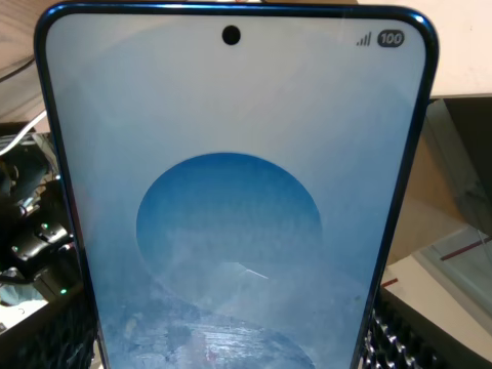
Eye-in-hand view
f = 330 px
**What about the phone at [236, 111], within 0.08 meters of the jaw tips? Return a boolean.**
True

